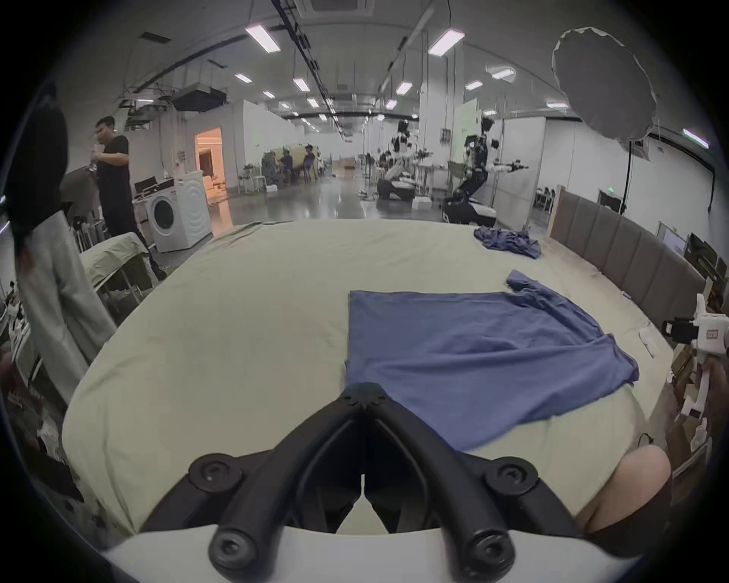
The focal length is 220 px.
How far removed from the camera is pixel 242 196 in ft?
16.16

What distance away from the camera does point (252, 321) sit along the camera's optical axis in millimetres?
389

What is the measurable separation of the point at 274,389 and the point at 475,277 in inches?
22.11

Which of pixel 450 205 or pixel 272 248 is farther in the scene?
pixel 450 205

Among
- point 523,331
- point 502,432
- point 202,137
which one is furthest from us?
point 202,137

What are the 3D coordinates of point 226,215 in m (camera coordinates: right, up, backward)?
(-2.516, 1.411, -3.259)

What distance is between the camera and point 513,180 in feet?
8.08

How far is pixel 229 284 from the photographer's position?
503 mm

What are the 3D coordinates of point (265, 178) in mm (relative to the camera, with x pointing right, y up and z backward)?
(-2835, 3265, -5225)

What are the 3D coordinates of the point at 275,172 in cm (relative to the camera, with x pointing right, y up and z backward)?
(-262.1, 353.9, -535.1)

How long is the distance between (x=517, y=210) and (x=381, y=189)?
97.24 inches

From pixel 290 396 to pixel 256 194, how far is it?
605.5 cm

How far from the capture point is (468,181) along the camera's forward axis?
92.47 inches

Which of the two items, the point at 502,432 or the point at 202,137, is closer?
the point at 502,432

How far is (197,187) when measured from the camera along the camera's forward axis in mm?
1869

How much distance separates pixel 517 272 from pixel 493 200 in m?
3.42

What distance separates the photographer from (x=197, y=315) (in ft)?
1.28

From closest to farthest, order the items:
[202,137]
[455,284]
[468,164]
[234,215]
[455,284]
[468,164]
[234,215]
[202,137]

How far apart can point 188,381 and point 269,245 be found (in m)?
0.56

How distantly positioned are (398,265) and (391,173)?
3.83 metres

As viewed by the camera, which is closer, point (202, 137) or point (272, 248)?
point (272, 248)

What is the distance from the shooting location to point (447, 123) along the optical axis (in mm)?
4454

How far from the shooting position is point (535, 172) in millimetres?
1946
